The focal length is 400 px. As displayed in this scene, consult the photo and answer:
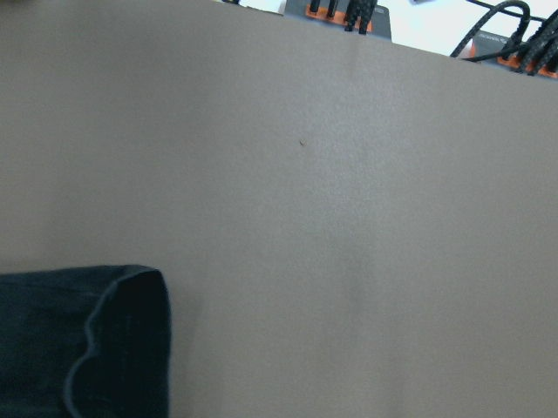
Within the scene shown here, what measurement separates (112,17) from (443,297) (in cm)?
24.2

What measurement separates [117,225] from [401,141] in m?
0.17

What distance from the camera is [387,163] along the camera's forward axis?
0.765 ft

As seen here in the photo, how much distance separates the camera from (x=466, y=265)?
0.738ft

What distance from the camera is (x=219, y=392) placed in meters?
0.19

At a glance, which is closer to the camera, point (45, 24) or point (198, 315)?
point (198, 315)

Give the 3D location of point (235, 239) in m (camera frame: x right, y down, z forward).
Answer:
(-0.023, 0.016, 0.210)

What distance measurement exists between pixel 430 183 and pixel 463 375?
0.345 ft

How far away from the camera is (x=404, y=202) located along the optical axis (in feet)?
0.75

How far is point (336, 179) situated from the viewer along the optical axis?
0.742 feet

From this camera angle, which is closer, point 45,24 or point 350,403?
point 350,403

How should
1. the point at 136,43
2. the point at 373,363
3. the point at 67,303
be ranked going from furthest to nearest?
the point at 136,43
the point at 373,363
the point at 67,303

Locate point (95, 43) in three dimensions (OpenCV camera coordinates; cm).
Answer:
(-10.3, -9.1, 22.4)

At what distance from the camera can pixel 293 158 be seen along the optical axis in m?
0.23

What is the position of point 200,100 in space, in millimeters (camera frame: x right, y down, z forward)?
(-44, -60, 226)

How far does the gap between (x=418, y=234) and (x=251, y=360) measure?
0.11 m

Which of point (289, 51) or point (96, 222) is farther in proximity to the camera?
point (289, 51)

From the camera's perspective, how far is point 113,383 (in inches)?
7.13

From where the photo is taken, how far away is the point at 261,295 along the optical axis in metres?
0.20

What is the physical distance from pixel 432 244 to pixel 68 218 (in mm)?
193

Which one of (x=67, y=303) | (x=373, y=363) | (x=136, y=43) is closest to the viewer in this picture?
(x=67, y=303)

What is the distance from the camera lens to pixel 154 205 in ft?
0.68

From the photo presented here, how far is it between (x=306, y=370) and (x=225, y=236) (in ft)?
0.26
